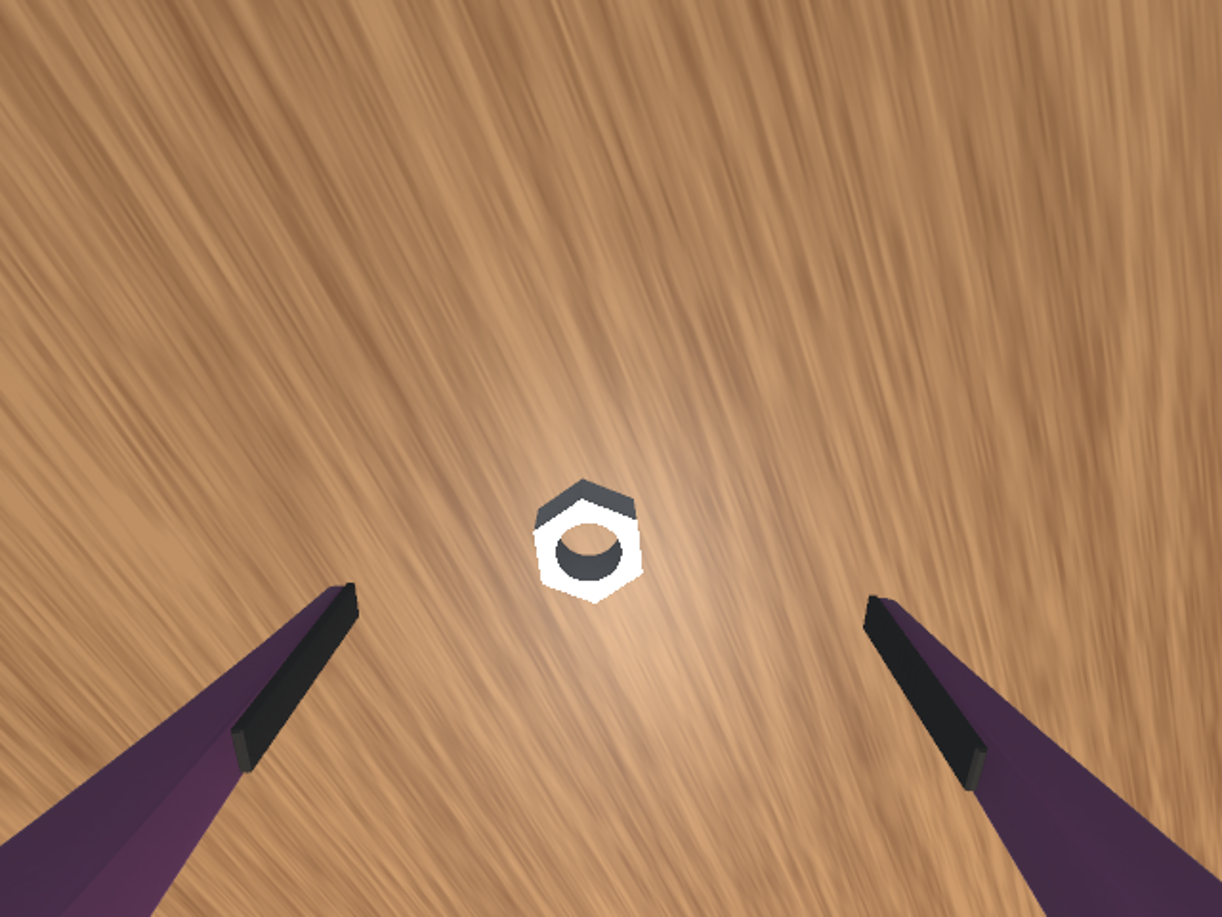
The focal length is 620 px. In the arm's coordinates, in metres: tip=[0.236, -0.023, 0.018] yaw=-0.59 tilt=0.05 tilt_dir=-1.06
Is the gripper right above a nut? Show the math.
Nut: at (581, 566)
Going straight down, the gripper lands at: (604, 471)
Offset right in the picture ≈ -0.006 m
Offset up in the picture ≈ -0.026 m
Picture right, in the arm's axes = (cos(yaw), sin(yaw)) = (cos(-0.59), sin(-0.59)) = (0.831, -0.556)
Picture up, in the arm's axes = (-sin(yaw), cos(yaw)) = (0.556, 0.831)
Move = offset right × picture right + offset up × picture up = -0.006 × (0.831, -0.556) + (-0.026) × (0.556, 0.831) = (-0.019, -0.018) m
New position = tip + move = (0.236, -0.023) + (-0.019, -0.018) = (0.217, -0.041) m
Length of the move = √((-0.019)² + (-0.018)²) = 0.026 m
Lined up (within 0.02 m)? 0.026 ≥ 0.02, so no
